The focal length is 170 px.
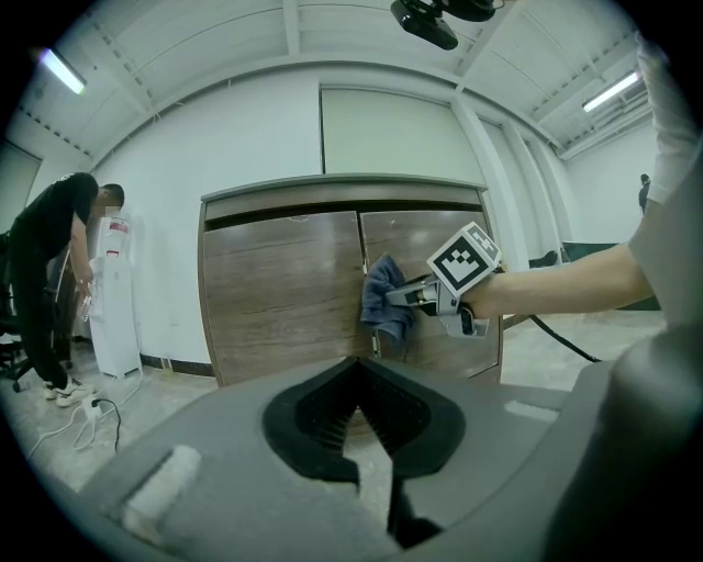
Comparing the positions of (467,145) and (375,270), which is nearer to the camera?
(375,270)

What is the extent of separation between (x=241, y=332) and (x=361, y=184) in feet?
1.38

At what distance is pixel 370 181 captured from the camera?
0.35m

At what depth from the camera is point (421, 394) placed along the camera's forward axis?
0.199 ft

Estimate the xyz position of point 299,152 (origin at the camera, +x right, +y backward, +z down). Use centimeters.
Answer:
(-34.3, -87.7, -80.0)

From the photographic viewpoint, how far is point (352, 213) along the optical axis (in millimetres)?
347

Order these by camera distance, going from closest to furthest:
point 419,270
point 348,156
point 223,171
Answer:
point 419,270 → point 223,171 → point 348,156

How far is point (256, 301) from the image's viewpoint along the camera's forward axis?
31.1 cm

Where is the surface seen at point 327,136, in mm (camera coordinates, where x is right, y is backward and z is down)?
(-209, -1111, -1162)

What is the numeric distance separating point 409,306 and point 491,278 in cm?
14.7

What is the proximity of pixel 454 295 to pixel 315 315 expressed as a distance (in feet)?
0.82

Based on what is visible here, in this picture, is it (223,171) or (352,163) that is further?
(352,163)

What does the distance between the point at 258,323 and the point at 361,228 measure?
0.971 feet

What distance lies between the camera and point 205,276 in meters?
0.30

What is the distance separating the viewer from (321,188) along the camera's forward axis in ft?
1.11

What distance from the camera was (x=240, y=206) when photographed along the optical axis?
0.31 metres

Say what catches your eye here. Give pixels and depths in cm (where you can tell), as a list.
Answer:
- white appliance (115, 295)
- cloth (375, 299): 30.6 cm
- locker (287, 287): 32.2 cm
- person (31, 280)

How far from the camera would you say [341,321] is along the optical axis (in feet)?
1.09
